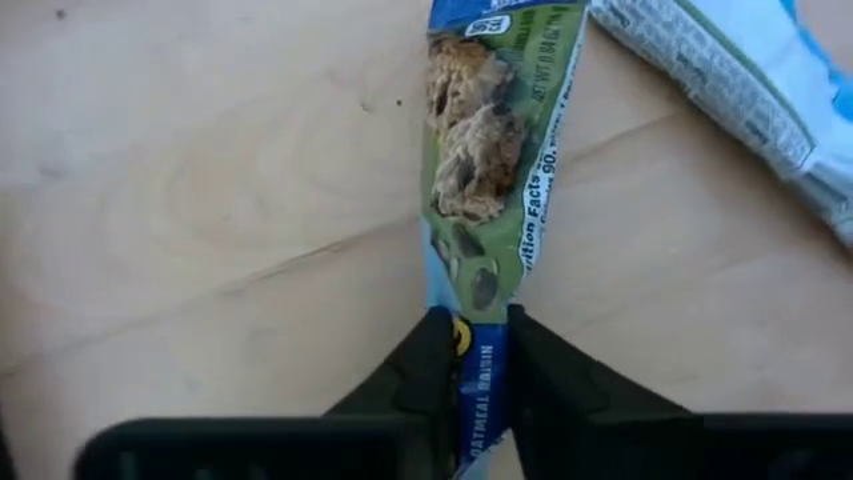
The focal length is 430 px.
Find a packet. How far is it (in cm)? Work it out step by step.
Location: (504, 42)
Endpoints: (421, 217), (542, 240)
Span in the image = √((542 - 421)² + (240 - 217)²) = 123 px
Actual span ≈ 2.6 cm
Distance = focal length × actual span / span in the image = 430 × 2.6 / 123 = 9.1 cm
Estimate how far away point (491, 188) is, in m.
0.089
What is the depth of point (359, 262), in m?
0.117
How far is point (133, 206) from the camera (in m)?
0.115
